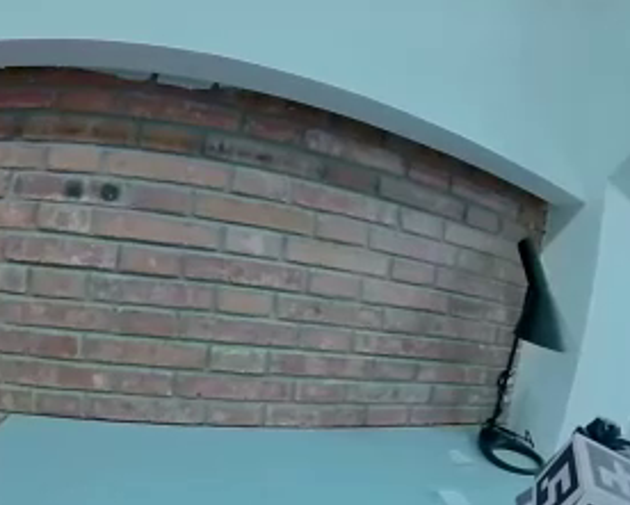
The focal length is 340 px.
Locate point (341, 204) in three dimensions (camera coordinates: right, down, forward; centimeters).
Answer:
(5.5, -10.3, 75.4)

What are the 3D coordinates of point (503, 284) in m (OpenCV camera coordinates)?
(0.510, 0.067, 0.859)

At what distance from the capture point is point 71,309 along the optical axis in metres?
0.610

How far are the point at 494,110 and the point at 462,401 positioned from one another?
72.6 centimetres

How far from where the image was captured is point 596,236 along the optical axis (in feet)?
2.392

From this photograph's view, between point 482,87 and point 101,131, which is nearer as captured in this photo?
point 101,131

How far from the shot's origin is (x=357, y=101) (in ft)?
2.138

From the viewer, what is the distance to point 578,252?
0.774 meters

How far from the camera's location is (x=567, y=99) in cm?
78.4

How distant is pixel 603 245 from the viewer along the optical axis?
2.378 ft

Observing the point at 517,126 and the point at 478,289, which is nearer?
the point at 517,126

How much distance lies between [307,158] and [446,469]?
0.699 m

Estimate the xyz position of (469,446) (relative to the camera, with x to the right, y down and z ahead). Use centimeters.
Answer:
(36.0, 44.3, 66.2)

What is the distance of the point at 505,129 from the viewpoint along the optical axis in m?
0.715

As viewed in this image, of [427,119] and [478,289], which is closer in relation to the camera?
[427,119]

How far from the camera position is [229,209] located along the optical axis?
698 millimetres

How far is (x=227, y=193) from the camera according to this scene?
27.50 inches

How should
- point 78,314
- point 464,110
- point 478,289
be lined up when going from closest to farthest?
point 78,314 < point 464,110 < point 478,289

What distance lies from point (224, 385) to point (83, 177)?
494 mm

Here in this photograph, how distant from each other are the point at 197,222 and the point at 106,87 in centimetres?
33.5

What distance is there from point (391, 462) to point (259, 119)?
0.737 metres

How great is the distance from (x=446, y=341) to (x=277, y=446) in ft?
1.594

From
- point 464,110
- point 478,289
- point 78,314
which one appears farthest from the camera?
point 478,289
